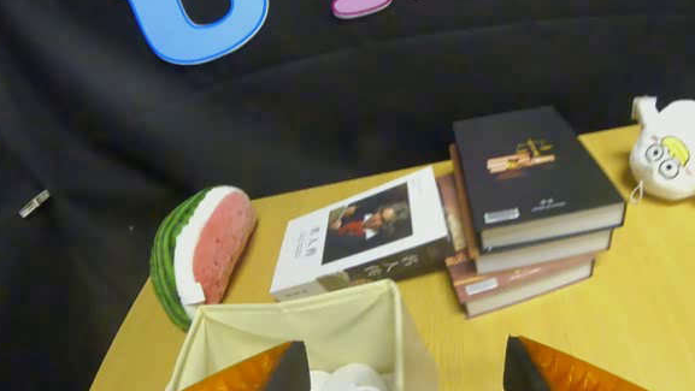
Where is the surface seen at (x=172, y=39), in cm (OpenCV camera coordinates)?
(-36.8, -35.8, 69.2)

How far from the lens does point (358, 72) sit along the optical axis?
28.40 inches

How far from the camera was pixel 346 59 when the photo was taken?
707 millimetres

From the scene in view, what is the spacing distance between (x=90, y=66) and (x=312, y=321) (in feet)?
2.736

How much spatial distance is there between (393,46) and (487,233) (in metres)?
0.474

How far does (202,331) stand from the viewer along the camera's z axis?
1.098ft

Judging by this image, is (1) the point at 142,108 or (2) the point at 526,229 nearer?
(2) the point at 526,229

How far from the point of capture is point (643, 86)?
0.674 m

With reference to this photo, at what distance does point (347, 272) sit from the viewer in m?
0.489

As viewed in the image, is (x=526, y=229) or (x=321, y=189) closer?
(x=526, y=229)

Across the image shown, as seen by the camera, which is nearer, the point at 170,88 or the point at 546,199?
the point at 546,199

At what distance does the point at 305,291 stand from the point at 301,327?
0.659ft

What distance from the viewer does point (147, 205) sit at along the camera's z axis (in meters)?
0.928

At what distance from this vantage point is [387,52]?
0.692 metres

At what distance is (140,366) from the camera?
0.546m

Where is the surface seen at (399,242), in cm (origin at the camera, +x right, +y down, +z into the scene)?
(6.2, 6.6, 47.7)

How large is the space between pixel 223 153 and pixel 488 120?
0.559m
